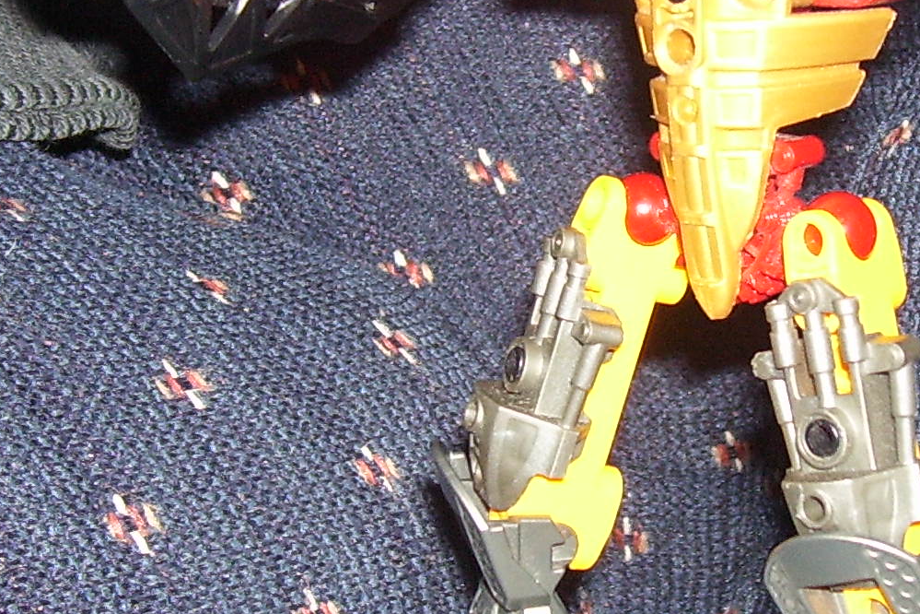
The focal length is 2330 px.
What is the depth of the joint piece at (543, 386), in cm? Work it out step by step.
Endpoints: (585, 248), (473, 480)
Real span ~ 3.4 cm
Apparent span = sqrt((585 - 473)**2 + (480 - 248)**2) = 258 px
Distance from the camera = focal length * real span / apparent span = 2330 * 3.4 / 258 = 30.7 cm
